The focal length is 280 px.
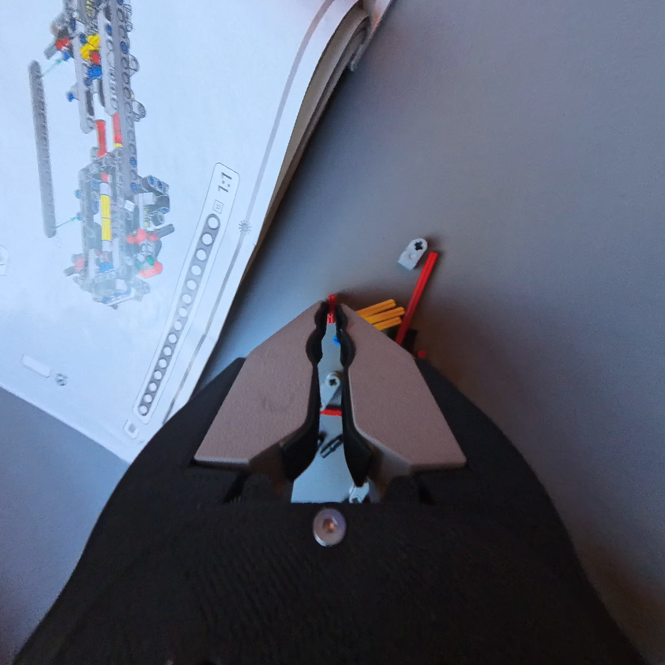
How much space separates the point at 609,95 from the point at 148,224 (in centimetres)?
22.3

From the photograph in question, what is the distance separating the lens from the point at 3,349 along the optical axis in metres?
0.167

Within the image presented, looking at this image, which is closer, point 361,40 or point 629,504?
point 361,40

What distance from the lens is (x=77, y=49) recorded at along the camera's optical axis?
4.79 inches

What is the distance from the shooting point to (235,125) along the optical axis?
112 mm

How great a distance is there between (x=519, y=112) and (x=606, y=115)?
0.039 metres

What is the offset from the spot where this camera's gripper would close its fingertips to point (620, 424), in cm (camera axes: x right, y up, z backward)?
(16.2, -6.7, -0.5)

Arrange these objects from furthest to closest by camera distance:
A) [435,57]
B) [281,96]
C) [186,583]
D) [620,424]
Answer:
1. [620,424]
2. [435,57]
3. [281,96]
4. [186,583]

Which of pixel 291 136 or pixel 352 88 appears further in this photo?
pixel 352 88

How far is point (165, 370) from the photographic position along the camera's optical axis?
152 mm

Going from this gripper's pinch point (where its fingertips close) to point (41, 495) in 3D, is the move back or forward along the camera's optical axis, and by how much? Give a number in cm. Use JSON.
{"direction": "forward", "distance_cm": 4.0}

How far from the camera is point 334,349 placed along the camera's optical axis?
0.159m

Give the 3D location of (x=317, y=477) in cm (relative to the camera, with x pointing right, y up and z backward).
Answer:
(-1.0, -9.1, -17.6)

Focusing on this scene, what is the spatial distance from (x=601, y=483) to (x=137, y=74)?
316 millimetres

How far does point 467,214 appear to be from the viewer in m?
0.141

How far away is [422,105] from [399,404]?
142 mm

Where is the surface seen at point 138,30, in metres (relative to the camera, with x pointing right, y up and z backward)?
(-0.079, 0.122, -0.113)

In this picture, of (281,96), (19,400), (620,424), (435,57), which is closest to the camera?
(281,96)

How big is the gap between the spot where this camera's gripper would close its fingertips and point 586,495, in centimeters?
19.0

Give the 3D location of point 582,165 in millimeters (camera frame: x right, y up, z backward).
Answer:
(120, 80, -134)

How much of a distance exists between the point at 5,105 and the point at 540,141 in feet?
0.840

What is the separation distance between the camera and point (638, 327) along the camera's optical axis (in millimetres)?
147

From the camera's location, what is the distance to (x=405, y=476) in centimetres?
6.3

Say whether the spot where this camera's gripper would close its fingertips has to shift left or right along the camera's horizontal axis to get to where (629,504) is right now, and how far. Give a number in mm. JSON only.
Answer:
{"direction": "right", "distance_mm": 177}

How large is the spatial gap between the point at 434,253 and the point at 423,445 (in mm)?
105

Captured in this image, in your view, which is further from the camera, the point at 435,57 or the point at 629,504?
the point at 629,504

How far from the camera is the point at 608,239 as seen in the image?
14.0cm
